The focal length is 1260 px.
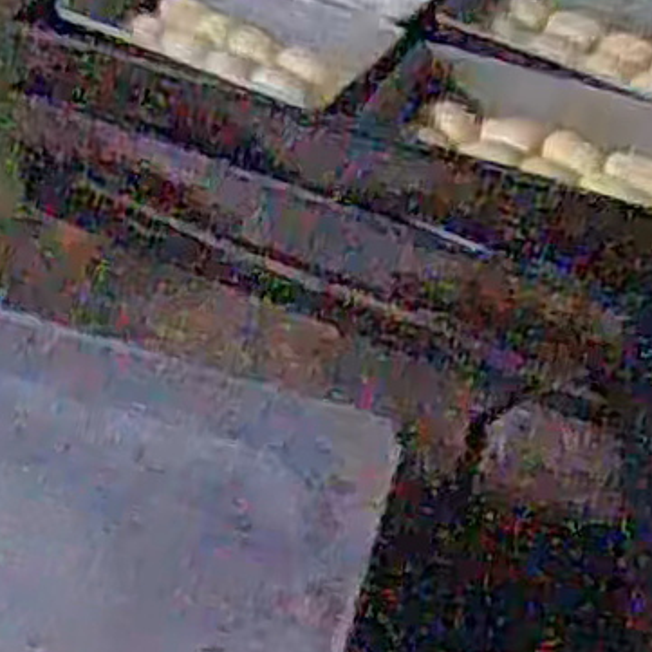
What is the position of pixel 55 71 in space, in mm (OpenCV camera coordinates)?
(-164, -154, 750)

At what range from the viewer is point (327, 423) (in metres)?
0.692

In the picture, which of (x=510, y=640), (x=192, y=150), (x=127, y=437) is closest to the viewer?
(x=510, y=640)

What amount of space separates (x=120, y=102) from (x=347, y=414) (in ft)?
0.791

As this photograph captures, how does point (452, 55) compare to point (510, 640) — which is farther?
point (452, 55)

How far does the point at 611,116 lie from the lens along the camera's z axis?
2.526 feet

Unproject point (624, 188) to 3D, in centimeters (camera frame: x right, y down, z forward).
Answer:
(17.8, -8.2, 75.1)

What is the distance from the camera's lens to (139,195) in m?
0.792

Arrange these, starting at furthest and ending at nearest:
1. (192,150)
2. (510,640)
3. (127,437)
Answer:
(192,150), (127,437), (510,640)

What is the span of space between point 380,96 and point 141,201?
6.49 inches

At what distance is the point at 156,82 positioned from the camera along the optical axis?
0.749 meters

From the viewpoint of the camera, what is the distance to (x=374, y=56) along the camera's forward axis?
809 mm

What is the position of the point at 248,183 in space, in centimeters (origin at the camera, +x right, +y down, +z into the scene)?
(-4.7, -8.7, 76.1)

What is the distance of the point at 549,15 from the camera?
0.848 m

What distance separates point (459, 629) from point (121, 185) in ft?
1.179

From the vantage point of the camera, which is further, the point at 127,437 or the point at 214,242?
the point at 214,242

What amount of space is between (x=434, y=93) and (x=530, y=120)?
0.200 feet

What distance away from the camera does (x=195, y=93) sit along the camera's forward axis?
2.444ft

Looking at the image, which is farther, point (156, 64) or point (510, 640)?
point (156, 64)

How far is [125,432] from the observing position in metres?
0.689

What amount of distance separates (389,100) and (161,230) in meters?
0.166

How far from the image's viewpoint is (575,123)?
770 mm

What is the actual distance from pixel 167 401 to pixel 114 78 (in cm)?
20.5
